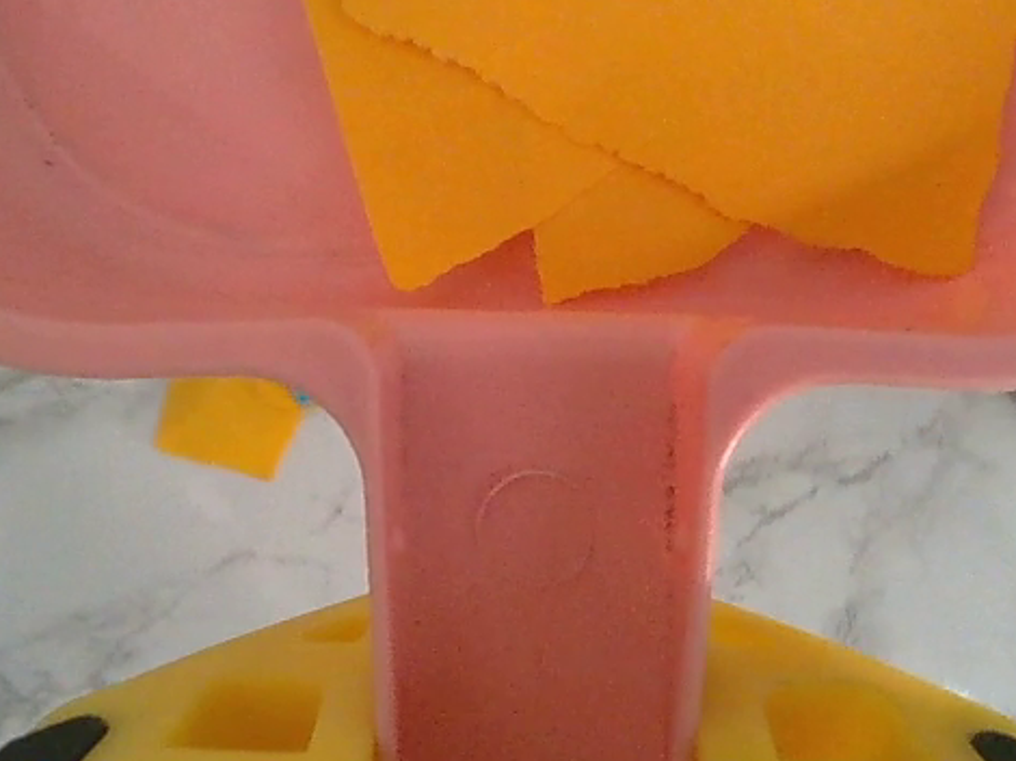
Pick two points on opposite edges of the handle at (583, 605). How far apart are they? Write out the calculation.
Real size ≈ 2.7 cm
Edge pixels: (375, 605), (707, 605)
Size in pixels = 707 - 375 = 332 px
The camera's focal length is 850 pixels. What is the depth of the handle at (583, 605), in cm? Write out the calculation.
Depth = focal length * real size / size in pixels = 850 * 2.7 / 332 = 6.9 cm
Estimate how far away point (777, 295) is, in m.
0.085
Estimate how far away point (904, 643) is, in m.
0.362
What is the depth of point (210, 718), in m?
0.074
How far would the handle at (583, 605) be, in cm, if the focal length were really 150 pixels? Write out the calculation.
Depth = focal length * real size / size in pixels = 150 * 2.7 / 332 = 1.2 cm
